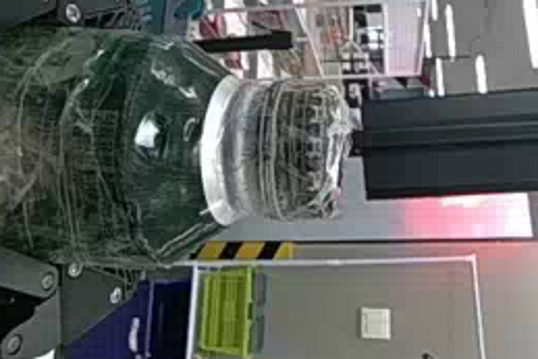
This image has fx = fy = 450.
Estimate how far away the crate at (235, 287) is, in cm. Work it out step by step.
Physical size ≈ 30.8 cm
Opposite edges: (231, 352), (237, 270)
Size in pixels = √((237 − 231)² + (352 − 270)²) = 82 px
Depth = focal length × physical size ÷ size in pixels = 450 × 30.8 ÷ 82 = 169.0 cm
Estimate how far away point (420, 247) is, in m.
2.045
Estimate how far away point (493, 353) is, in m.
1.856
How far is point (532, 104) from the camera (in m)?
1.416
